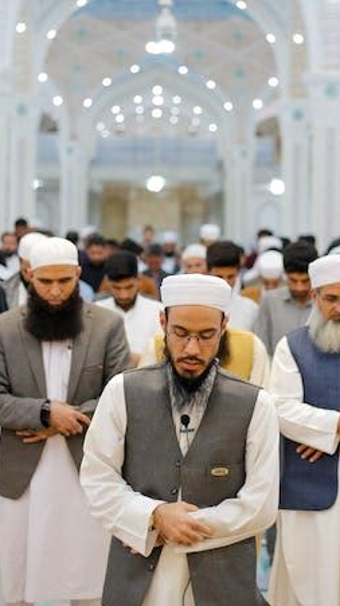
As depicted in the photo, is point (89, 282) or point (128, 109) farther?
point (128, 109)

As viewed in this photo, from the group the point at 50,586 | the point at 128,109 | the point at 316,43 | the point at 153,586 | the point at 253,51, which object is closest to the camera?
the point at 153,586

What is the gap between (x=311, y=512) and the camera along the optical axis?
118 inches

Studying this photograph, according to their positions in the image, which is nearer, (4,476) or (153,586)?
(153,586)

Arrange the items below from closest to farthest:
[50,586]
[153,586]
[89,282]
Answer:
[153,586] < [50,586] < [89,282]

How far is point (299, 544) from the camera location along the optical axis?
3.03 m

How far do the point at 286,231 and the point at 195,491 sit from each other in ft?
43.2

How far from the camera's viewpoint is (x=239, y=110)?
21.0 metres

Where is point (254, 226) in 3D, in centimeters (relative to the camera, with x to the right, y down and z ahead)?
(190, -172, 2647)

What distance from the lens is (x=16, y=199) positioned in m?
14.9

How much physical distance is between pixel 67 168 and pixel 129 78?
2.07m

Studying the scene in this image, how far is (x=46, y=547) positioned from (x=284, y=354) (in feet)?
2.55

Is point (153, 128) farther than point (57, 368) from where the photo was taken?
Yes

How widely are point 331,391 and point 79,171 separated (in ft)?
63.4

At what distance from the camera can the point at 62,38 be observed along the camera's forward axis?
19754 mm

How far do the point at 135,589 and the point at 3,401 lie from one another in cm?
80

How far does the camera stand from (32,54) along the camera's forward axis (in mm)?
15150

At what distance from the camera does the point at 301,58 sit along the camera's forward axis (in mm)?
15201

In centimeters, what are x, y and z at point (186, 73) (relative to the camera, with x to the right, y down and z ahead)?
(29, -412, 2100)

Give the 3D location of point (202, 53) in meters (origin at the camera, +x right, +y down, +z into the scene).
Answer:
(0.55, -4.24, 19.83)

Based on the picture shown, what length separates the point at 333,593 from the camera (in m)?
2.97

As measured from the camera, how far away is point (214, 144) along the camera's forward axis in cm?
2685

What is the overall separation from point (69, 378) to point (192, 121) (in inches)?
960
